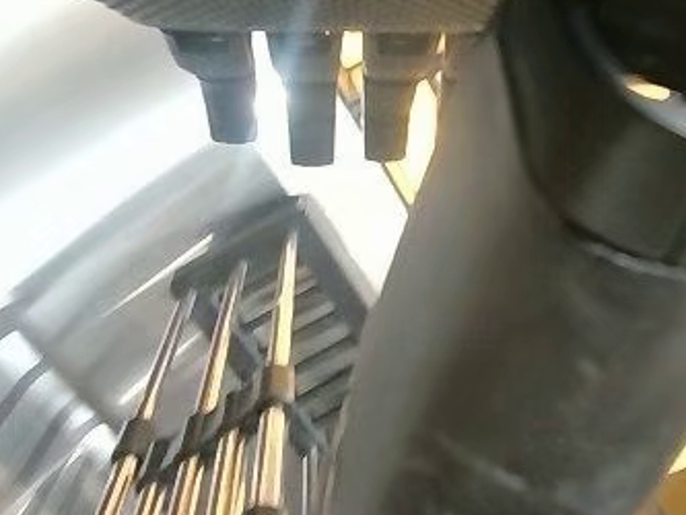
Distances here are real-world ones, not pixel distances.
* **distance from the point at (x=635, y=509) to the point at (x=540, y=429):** 1.8 cm.
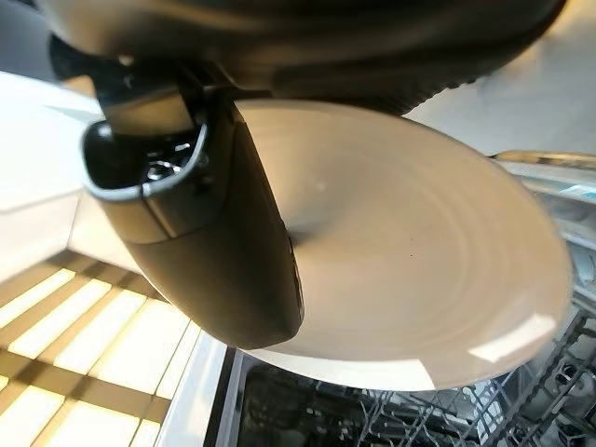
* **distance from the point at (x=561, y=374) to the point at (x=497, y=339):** 23.5 cm.
